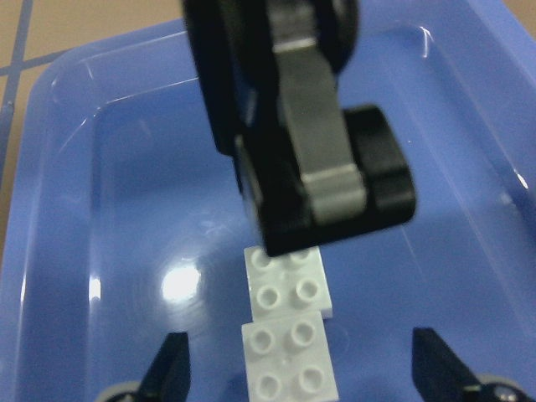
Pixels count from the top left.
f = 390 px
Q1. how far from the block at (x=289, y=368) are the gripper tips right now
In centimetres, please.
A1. 1.8 cm

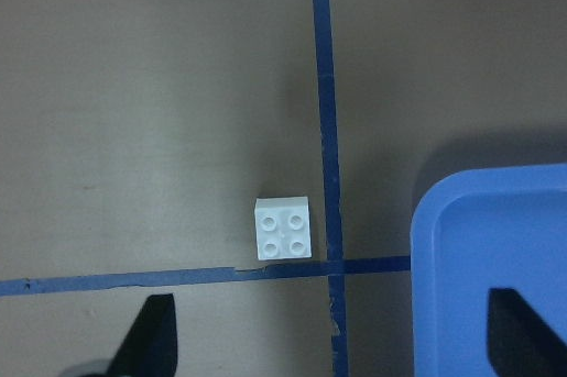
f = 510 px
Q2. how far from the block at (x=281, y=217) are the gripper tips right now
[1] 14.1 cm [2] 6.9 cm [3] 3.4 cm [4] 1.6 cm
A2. [1] 14.1 cm

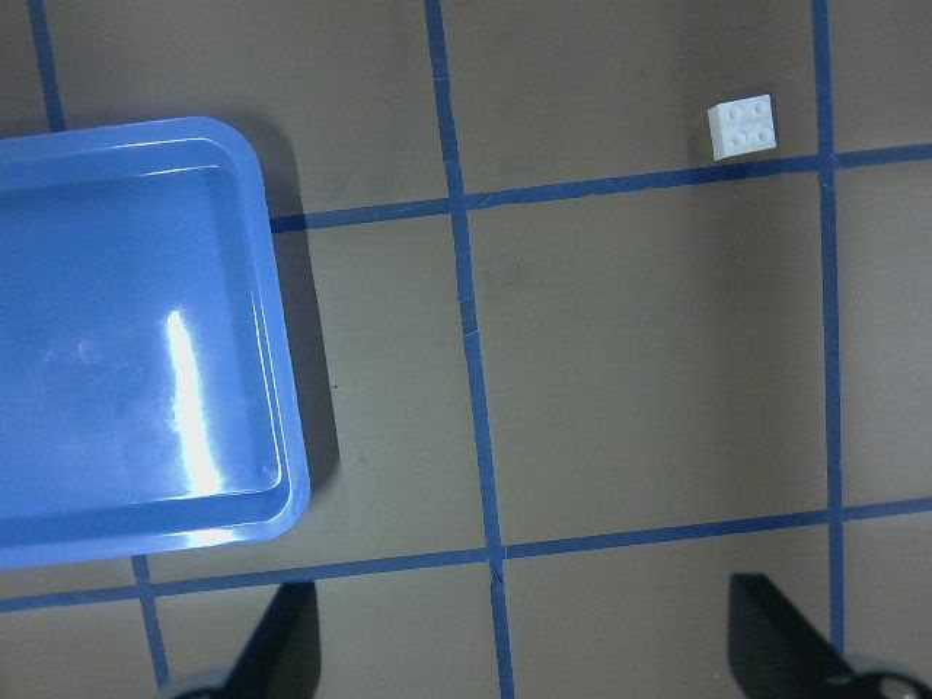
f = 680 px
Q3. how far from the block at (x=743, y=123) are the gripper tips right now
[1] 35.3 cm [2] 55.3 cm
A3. [1] 35.3 cm

